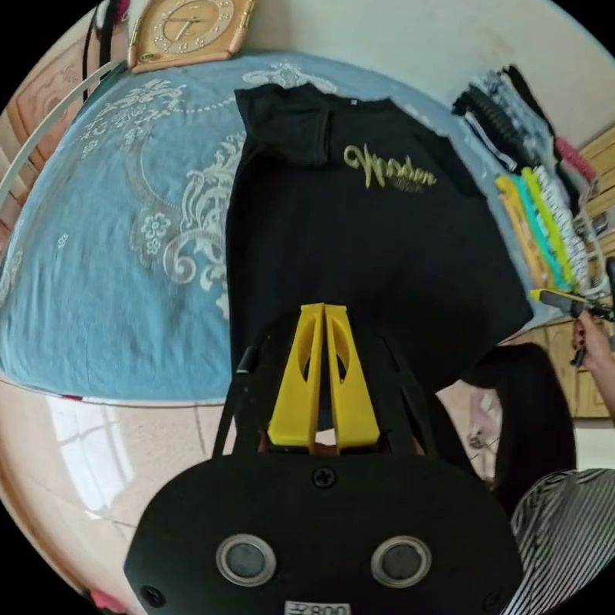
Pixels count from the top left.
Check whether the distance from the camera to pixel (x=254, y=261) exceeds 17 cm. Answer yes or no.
yes
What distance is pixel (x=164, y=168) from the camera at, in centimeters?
31.4
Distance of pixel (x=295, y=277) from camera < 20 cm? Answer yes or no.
no
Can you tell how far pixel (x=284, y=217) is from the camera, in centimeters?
33.9
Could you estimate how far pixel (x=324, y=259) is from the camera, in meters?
0.337
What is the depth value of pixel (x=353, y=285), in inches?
13.4
